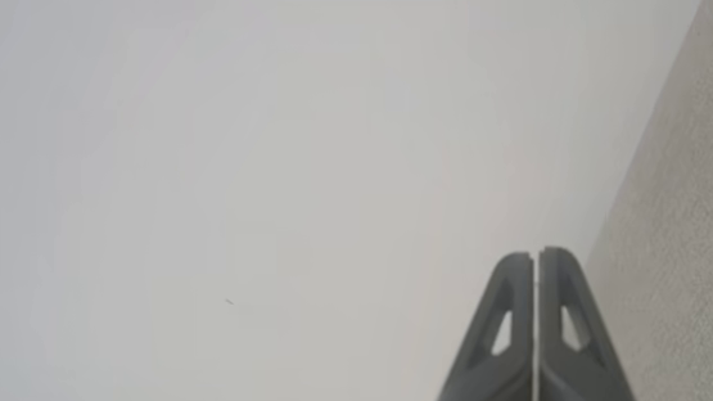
In terms of distance from the camera, does the surface at column 127, row 207 exceed the surface at column 261, row 8? Yes
Can you see whether the surface at column 107, row 72 or the surface at column 64, row 334 is farther from the camera? The surface at column 64, row 334
Tell me the distance from the viewpoint to the surface at column 50, row 211. I need it in metres. Round it. 0.62 m
